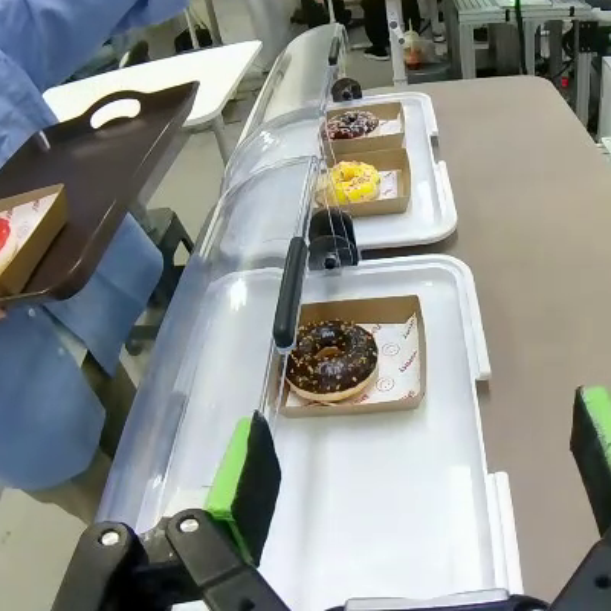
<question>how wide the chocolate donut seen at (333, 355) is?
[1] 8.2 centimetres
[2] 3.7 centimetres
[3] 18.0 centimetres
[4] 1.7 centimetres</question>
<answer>1</answer>
